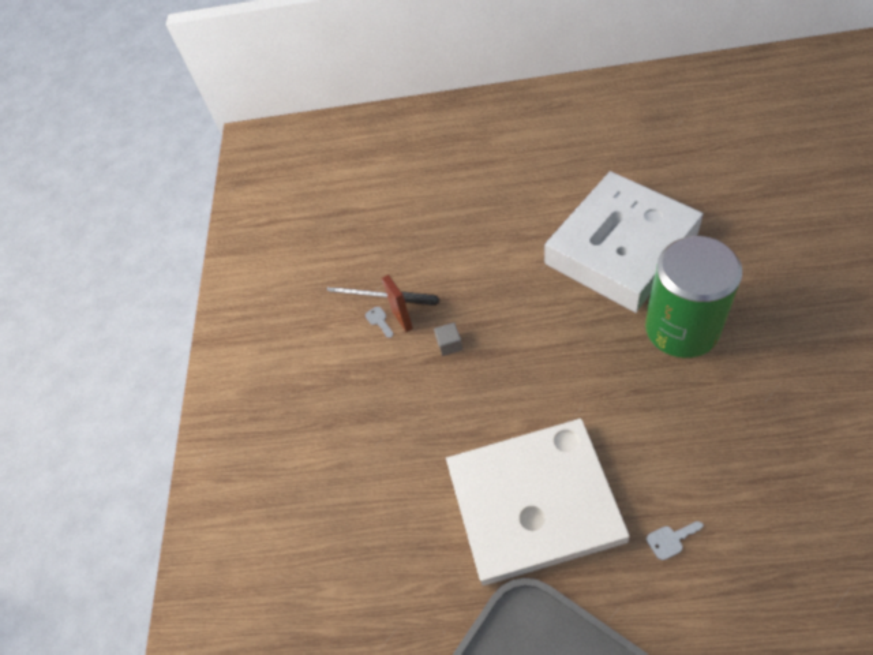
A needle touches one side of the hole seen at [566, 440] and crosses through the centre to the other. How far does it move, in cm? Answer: 2.4 centimetres
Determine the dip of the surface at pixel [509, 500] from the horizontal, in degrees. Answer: 0°
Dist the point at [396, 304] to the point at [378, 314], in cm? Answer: 6.0 centimetres
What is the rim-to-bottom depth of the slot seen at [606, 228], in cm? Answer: 2.6 centimetres
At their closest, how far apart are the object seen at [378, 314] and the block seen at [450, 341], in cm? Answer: 4.9 centimetres
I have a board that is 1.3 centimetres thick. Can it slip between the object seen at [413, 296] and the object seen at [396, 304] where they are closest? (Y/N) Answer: N
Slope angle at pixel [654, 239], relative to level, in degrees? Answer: 0°
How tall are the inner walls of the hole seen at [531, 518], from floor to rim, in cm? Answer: 1.4 centimetres
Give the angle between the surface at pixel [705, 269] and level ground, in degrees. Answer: 0°
